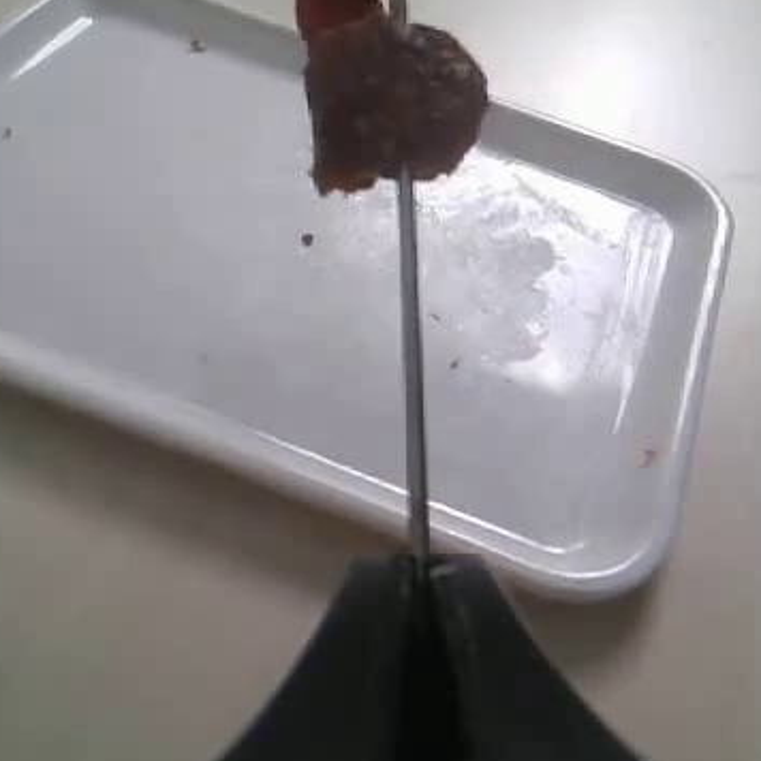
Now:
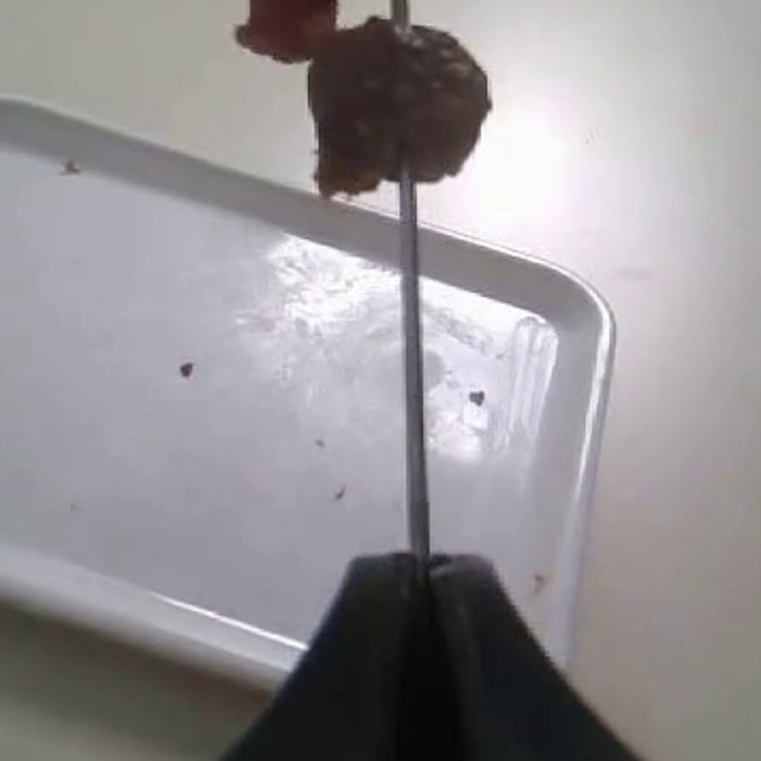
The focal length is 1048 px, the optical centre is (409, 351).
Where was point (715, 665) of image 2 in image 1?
out of view
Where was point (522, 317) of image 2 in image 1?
[637, 210]
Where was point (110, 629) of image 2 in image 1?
[238, 467]
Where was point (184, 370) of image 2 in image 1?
[305, 240]
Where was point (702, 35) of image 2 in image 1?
out of view
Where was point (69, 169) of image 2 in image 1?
[194, 47]
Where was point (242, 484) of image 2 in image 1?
[360, 348]
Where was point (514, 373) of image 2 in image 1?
[627, 262]
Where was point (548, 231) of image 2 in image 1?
[664, 130]
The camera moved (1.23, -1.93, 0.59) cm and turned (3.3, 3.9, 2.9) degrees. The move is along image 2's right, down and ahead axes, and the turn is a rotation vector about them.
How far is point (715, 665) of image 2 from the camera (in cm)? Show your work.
Match in image 1: out of view, so can't triangulate
Estimated depth ≈ 28.1 cm
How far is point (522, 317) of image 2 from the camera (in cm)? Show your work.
Match in image 1: (637, 210)
Lens distortion: small
With the camera's turn undone = (637, 210) rotated by (-3.3, -3.9, -2.9) degrees = (556, 263)
Disparity in y = 263 − 317 = -54 px
Pixels from centre = 263 − 351 = -88 px
Depth = (focal length × move down − pixels from centre × move ahead) / disparity = (1048 × (-1.93) − (-88) × 0.59) / (-54) = (-2022.64 − (-51.92)) / (-54) = -1970.72 / (-54) = 36.5 cm
